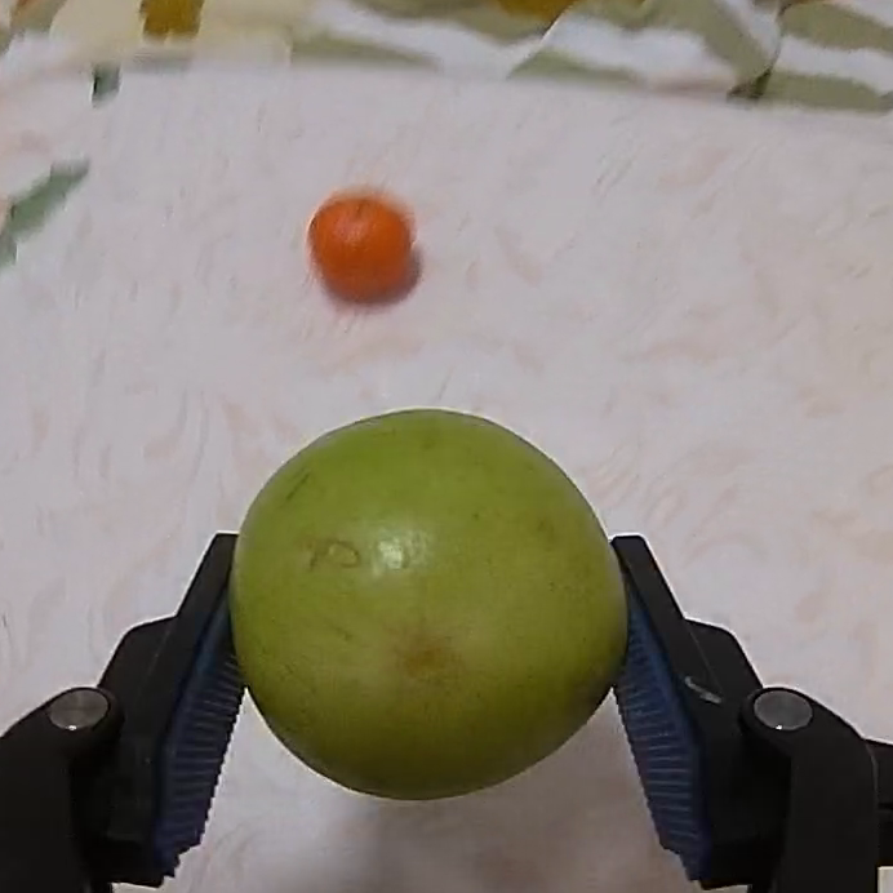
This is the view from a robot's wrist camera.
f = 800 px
[INFO] the green apple at pixel column 425, row 585 width (real): 4.8 centimeters
[INFO] depth reading for the green apple at pixel column 425, row 585: 8.4 centimeters
